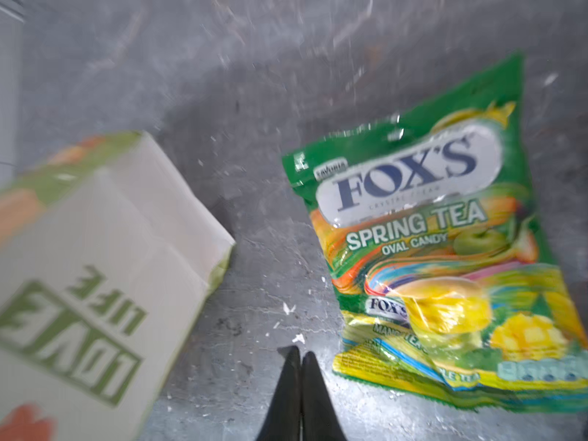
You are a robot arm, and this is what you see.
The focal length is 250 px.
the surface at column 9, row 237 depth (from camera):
102 mm
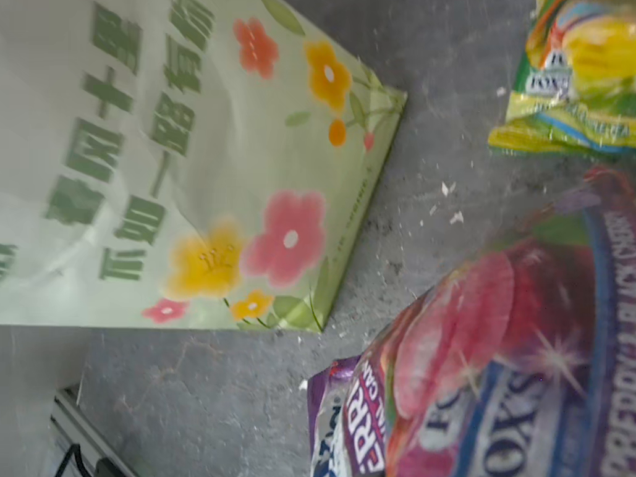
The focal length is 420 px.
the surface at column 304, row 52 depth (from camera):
267 mm
